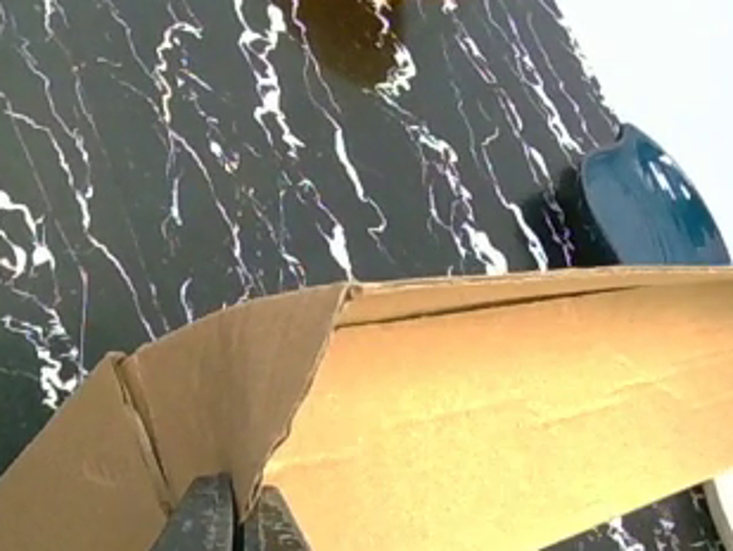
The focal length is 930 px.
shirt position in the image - no shirt in this image
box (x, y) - (539, 416)
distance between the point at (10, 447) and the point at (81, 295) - 8 cm
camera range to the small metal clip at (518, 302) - small metal clip not visible
